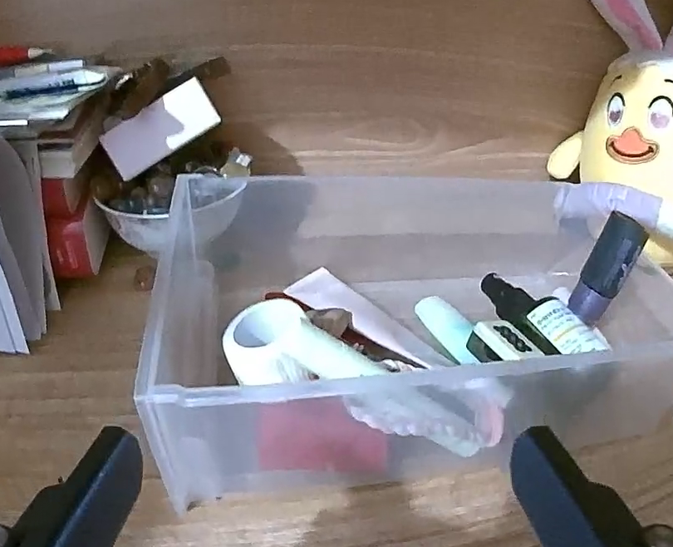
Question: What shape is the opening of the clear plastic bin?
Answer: Roughly rectangular

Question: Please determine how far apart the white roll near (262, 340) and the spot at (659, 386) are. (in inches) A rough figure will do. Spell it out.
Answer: Eight inches.

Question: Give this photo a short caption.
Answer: Clear plastic bin of assorted items on a wooden surface

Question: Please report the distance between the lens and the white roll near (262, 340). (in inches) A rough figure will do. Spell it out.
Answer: Eight inches.

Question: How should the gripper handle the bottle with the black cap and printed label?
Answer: Grip it gently around its body and keep it upright in case it holds liquid.

